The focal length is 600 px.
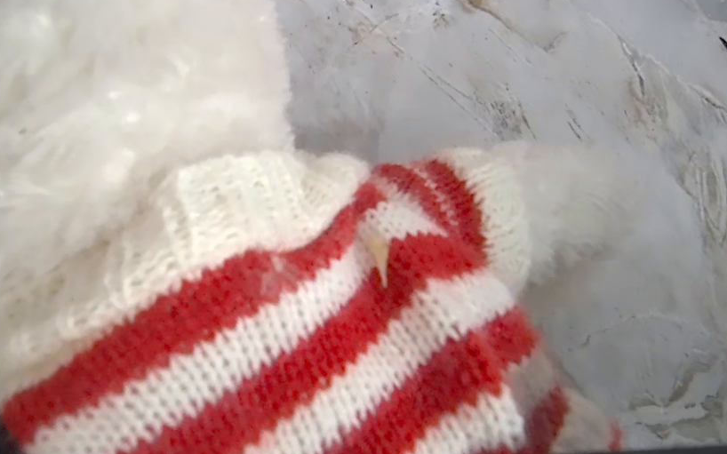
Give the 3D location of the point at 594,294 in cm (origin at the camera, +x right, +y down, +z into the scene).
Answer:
(9.6, 2.9, 30.6)

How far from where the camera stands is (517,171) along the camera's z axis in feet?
0.50

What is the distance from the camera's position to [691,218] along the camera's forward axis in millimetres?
394

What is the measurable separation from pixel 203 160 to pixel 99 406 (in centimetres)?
3.8

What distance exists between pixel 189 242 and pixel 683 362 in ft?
0.99

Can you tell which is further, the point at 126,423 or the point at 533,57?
the point at 533,57

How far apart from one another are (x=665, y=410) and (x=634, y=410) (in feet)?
0.07

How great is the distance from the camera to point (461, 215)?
14.1 centimetres

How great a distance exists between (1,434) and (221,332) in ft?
0.11

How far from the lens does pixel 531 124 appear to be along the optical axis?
0.33 metres

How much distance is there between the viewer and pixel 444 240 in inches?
4.81

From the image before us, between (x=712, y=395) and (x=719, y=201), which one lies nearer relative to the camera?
(x=712, y=395)

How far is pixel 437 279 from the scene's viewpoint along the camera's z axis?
11.2 centimetres

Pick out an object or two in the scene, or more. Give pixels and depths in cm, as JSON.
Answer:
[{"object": "striped sweater", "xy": [232, 415], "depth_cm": 8.3}]

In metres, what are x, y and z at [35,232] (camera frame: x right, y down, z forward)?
(-0.050, 0.001, 0.083)

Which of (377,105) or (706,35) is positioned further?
(706,35)

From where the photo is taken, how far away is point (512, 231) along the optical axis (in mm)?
147

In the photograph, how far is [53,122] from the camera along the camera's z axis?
3.21 inches
